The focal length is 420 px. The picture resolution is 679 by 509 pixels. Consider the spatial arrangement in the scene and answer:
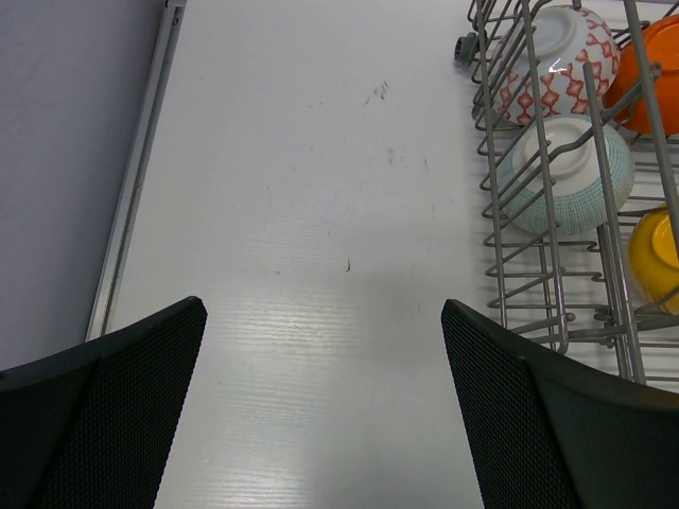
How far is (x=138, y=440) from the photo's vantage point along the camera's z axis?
10.2cm

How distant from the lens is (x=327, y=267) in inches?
16.31

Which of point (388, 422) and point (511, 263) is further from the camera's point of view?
point (511, 263)

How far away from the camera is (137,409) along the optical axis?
0.101 m

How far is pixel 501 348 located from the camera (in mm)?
97

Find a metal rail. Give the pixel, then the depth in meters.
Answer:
[139,171], 0.457 meters

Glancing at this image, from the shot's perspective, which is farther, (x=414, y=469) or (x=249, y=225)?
(x=249, y=225)

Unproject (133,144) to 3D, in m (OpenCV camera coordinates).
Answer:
(-0.233, -0.128, 0.469)

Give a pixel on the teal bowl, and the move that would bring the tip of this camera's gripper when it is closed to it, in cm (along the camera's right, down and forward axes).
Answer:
(577, 175), offset (19.5, -8.2, 17.5)

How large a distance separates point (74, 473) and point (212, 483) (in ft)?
1.055

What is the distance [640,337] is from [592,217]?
143 mm

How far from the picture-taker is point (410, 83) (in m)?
0.482

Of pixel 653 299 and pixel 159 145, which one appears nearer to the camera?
pixel 653 299

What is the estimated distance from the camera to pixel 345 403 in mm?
376

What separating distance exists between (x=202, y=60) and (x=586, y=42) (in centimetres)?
40.0

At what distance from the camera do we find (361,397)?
378 millimetres

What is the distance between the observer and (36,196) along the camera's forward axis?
1.148 ft

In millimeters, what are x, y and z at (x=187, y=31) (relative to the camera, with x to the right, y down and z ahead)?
(-184, -276, 501)

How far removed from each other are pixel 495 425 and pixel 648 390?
3.7cm
